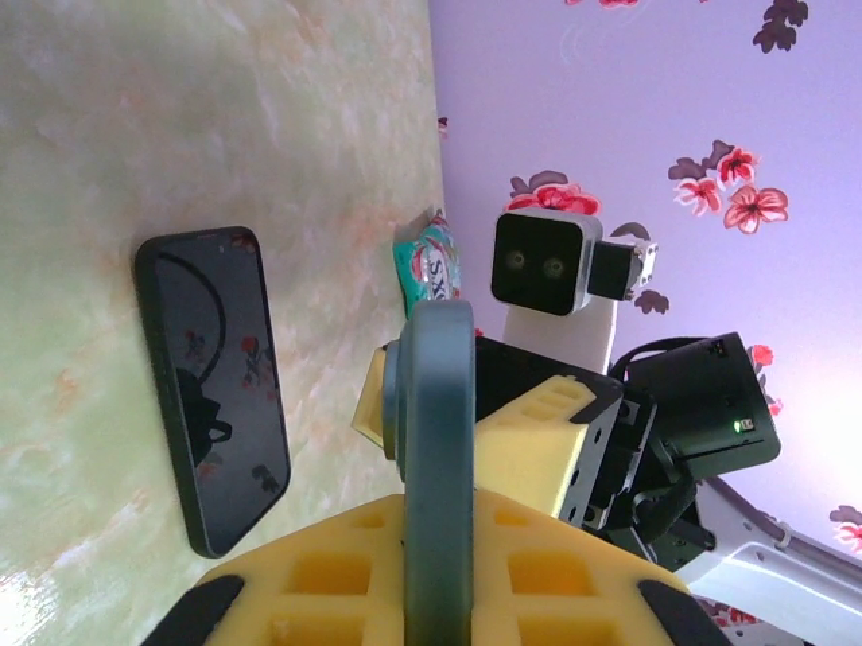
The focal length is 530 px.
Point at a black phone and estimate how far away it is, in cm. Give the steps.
Location: (209, 390)
Opposite edges: (192, 231), (237, 543)
Size in the image = √((237 - 192)² + (543 - 231)²) = 315 px
Real size ≈ 15.1 cm
Distance = focal length × real size / size in the image = 530 × 15.1 / 315 = 25.4 cm
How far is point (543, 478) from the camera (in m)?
0.160
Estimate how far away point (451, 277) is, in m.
0.576
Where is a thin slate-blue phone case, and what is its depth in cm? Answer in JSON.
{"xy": [438, 404], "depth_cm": 5.8}
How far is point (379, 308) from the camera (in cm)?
46.6
